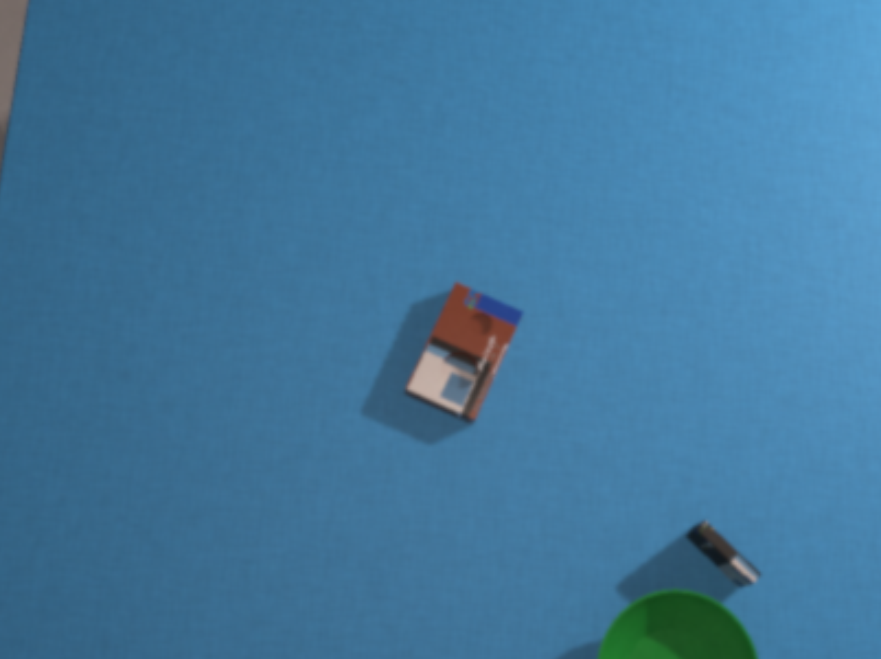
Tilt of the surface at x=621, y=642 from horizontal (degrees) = 43 degrees
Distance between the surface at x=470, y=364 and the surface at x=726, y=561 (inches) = 9 inches
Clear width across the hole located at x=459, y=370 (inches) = 1 inch
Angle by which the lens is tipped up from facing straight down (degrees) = 16 degrees
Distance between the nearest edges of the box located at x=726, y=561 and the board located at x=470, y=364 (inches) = 7 inches
